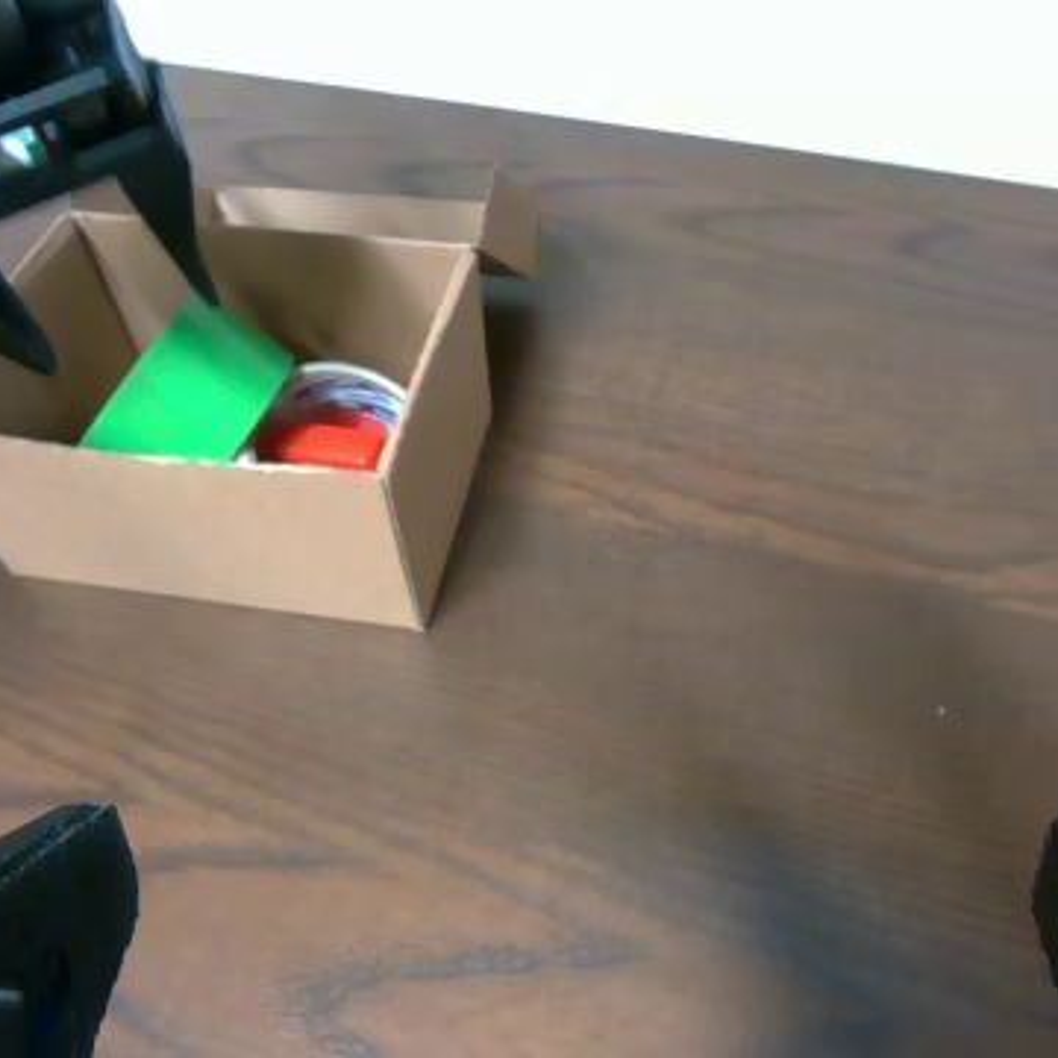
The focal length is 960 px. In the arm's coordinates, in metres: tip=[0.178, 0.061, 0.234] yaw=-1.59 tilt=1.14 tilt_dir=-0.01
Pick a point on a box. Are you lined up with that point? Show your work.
Box: at (348, 268)
Where the gripper would land if it went straight down: below the picture
Gap right in the picture ≈ -0.108 m
Gap up in the picture ≈ 0.326 m
Picture right, in the arm's axes = (cos(yaw), sin(yaw)) = (cos(-1.59), sin(-1.59)) = (-0.019, -1.000)
Picture up, in the arm's axes = (-sin(yaw), cos(yaw)) = (1.000, -0.019)
Move = gap right · picture right + gap up · picture up = -0.108 · (-0.019, -1.000) + 0.326 · (1.000, -0.019) = (0.328, 0.102) m
New position = tip + move = (0.178, 0.061) + (0.328, 0.102) = (0.506, 0.163) m
Distance to move = √(0.328² + 0.102²) = 0.343 m
Lined up (within 0.02 m)? 0.343 ≥ 0.02, so no
